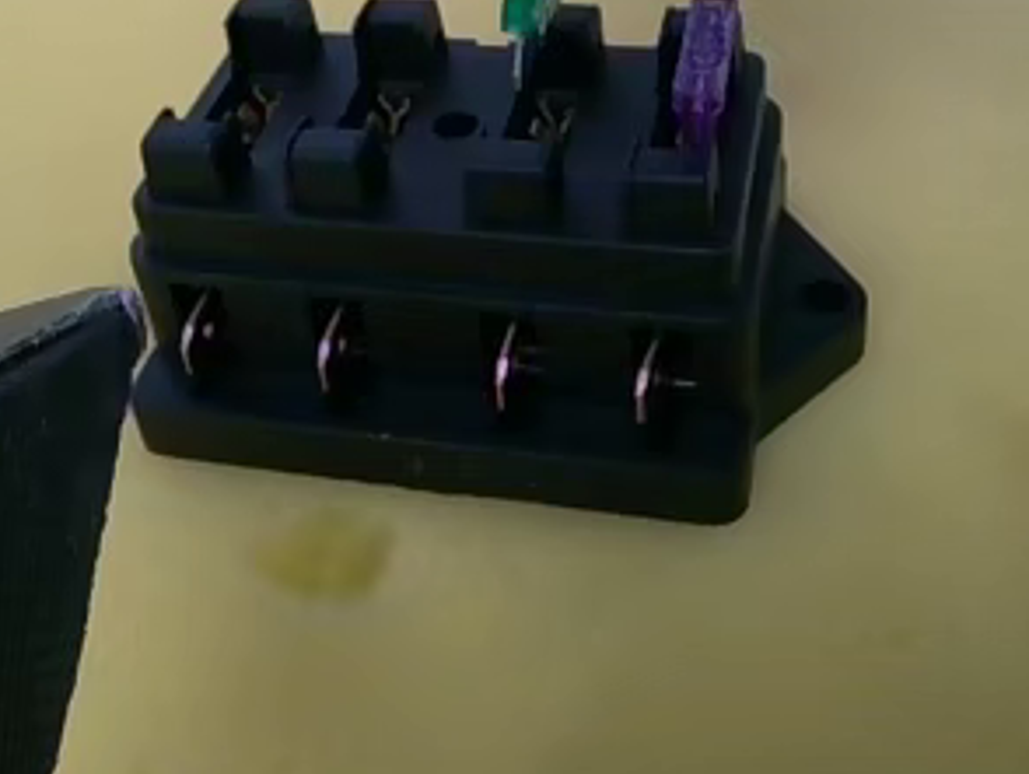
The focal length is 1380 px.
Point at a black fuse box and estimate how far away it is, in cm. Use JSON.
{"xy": [428, 271], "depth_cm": 13.2}
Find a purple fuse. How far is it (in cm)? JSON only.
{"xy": [715, 19], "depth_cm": 12.5}
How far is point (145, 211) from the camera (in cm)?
13.6
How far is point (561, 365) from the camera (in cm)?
13.4
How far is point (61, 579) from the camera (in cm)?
8.6
